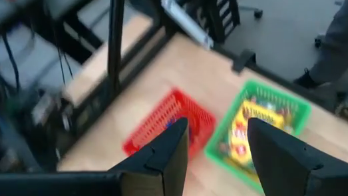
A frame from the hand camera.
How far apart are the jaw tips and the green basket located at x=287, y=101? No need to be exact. Distance is 27 cm.
